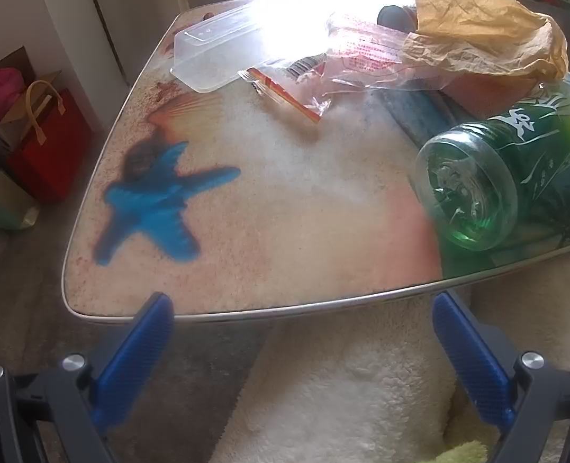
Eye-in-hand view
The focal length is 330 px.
Which one is farther, camera-wise: the surface at column 474, row 390 or the surface at column 297, row 79?
the surface at column 297, row 79

What distance separates the surface at column 412, row 339 from the camera? Roughly is fine.
approximately 171 mm

Looking at this photo, what's the depth of the surface at column 145, row 33? Roughly is fine.
approximately 1068 mm

does the camera sit more than 2000 mm from the surface at column 85, row 102
no

